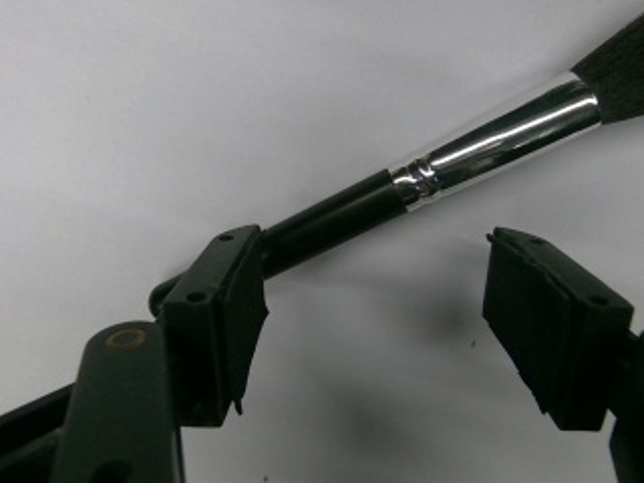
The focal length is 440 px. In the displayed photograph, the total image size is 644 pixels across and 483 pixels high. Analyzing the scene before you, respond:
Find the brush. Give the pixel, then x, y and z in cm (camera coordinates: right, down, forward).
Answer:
(475, 149), at (3.5, -2.1, 9.8)

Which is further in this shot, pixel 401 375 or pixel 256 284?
pixel 401 375

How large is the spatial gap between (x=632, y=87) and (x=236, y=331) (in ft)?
0.312

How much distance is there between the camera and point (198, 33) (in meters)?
0.114

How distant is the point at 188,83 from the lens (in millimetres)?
117

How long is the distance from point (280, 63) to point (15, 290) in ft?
0.351

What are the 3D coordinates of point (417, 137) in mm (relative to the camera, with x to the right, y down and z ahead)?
(25, -27, 111)

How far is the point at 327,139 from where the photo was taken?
0.115 metres

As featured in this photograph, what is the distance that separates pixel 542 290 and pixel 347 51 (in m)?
0.074

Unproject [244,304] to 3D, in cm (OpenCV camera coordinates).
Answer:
(-1.4, 1.2, 8.1)

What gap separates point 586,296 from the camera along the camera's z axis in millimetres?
66

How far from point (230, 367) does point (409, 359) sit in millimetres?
66

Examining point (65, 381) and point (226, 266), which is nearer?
point (226, 266)

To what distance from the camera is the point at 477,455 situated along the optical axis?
0.126 m

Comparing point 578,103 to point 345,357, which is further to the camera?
point 345,357

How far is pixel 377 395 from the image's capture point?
0.126 meters

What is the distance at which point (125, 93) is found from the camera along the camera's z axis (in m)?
0.119

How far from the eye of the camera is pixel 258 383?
0.429ft
